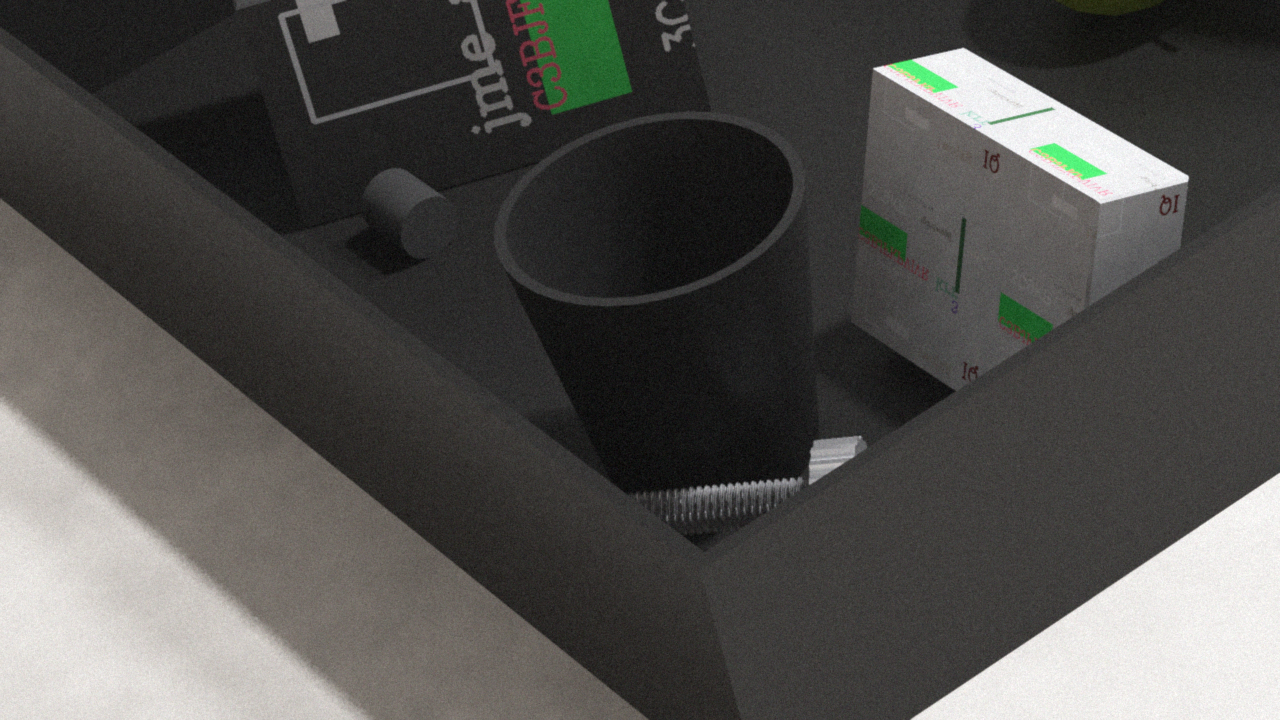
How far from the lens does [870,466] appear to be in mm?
1032

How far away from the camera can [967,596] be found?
1.068 m

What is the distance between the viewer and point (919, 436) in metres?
1.037

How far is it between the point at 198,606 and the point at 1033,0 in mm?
301

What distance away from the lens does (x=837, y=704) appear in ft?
3.469

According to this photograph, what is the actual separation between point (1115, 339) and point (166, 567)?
26.4cm

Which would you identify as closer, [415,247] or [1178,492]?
[1178,492]

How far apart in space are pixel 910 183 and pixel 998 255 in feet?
0.118

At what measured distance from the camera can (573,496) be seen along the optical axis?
1.058 meters

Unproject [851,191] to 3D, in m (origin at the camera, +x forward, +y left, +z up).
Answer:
(1.238, -0.056, 0.045)

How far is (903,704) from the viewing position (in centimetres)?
107.0

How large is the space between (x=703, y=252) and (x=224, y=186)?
0.196 m

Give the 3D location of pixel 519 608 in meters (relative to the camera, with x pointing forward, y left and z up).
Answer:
(1.131, 0.029, -0.061)

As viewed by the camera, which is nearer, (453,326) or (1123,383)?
(1123,383)

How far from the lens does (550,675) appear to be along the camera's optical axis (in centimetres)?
111.4

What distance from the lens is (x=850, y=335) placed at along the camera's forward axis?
118.8 centimetres

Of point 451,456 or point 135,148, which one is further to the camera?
point 135,148
